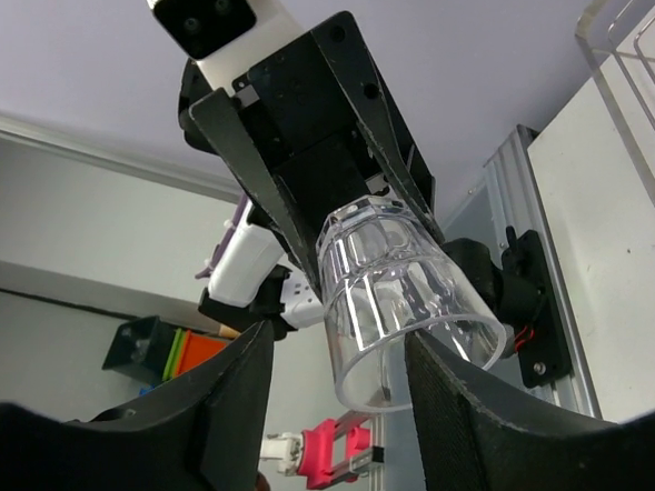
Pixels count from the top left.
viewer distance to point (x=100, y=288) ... 239 cm
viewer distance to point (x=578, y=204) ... 51 cm
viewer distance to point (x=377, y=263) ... 16 cm
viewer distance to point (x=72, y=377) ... 235 cm
